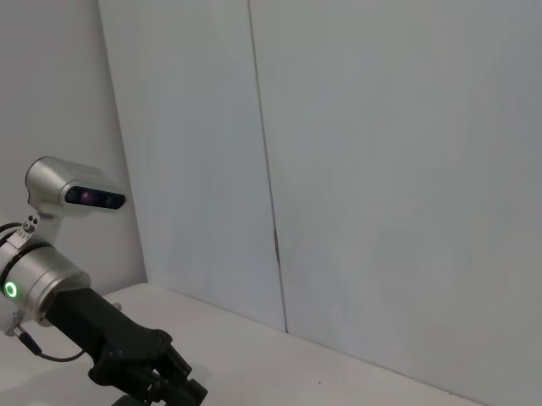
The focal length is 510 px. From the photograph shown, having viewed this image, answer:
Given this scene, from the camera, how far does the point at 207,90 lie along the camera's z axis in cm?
76.8

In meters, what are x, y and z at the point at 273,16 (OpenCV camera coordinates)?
(-0.005, -0.232, 0.634)

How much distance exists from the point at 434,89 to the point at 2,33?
0.716m

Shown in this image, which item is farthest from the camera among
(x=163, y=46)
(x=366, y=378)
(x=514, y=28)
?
(x=163, y=46)

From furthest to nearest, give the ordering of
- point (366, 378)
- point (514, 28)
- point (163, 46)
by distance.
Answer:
point (163, 46) → point (366, 378) → point (514, 28)

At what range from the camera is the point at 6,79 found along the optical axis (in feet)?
2.813

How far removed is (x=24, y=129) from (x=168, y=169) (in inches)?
9.90

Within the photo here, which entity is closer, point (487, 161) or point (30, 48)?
point (487, 161)

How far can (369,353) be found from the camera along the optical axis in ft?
2.121

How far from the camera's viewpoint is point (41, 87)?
0.897 metres

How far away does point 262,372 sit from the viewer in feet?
2.166

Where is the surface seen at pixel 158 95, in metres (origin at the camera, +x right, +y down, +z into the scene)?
(-0.199, -0.185, 0.869)

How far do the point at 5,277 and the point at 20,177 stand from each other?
426 mm

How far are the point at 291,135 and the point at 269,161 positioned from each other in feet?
0.193

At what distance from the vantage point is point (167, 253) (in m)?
0.968

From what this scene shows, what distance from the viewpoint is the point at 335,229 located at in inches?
25.00

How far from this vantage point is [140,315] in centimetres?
88.2

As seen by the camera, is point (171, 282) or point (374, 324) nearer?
point (374, 324)

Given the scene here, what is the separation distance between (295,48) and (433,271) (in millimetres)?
306

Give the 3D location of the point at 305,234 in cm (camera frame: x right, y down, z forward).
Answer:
(3.7, 4.0, 67.7)

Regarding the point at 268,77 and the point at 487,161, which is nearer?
the point at 487,161

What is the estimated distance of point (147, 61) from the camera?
2.858ft

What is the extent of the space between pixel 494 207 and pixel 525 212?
28 mm
